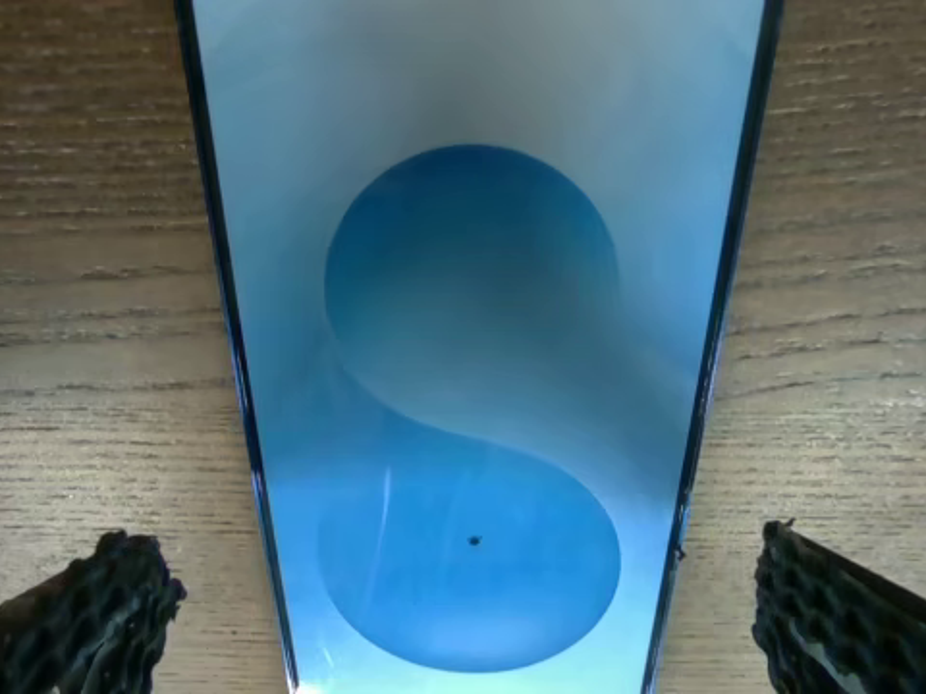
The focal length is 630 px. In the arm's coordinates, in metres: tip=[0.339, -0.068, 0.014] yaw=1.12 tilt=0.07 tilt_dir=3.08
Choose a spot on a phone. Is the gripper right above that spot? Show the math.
Phone: at (477, 155)
Going straight down, the gripper lands at: (466, 499)
Gap right in the picture ≈ 0.001 m
Gap up in the picture ≈ 0.058 m
Picture right, in the arm's axes = (cos(yaw), sin(yaw)) = (cos(1.12), sin(1.12)) = (0.436, 0.900)
Picture up, in the arm's axes = (-sin(yaw), cos(yaw)) = (-0.900, 0.436)
Move = gap right · picture right + gap up · picture up = 0.001 · (0.436, 0.900) + 0.058 · (-0.900, 0.436) = (-0.052, 0.026) m
New position = tip + move = (0.339, -0.068) + (-0.052, 0.026) = (0.287, -0.042) m
Distance to move = √((-0.052)² + 0.026²) = 0.058 m
Lined up (within 0.02 m)? 0.058 ≥ 0.02, so no
